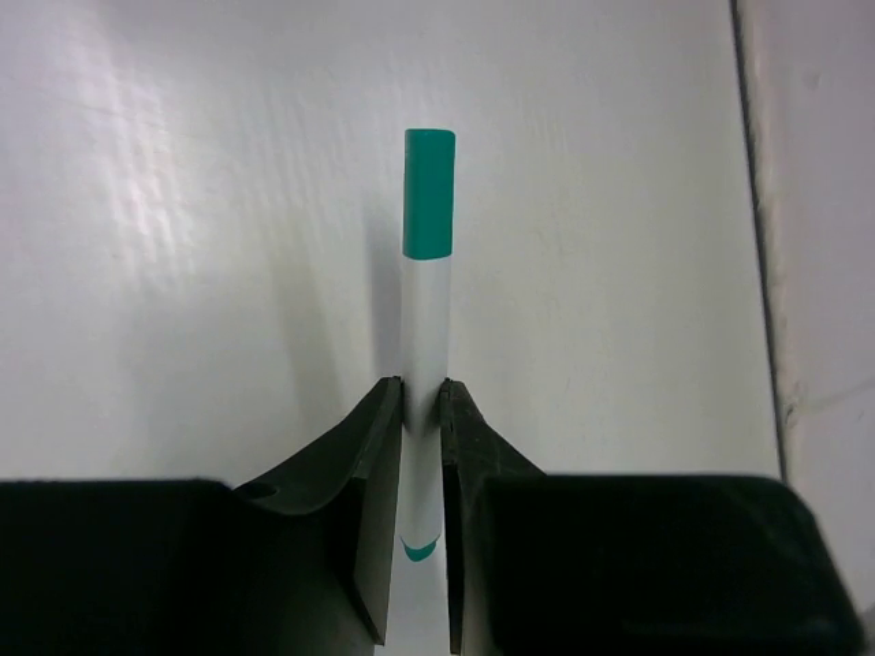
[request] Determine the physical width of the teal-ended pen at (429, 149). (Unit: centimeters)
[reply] 1.2 cm.
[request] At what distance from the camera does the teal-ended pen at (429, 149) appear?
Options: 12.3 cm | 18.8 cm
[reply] 12.3 cm
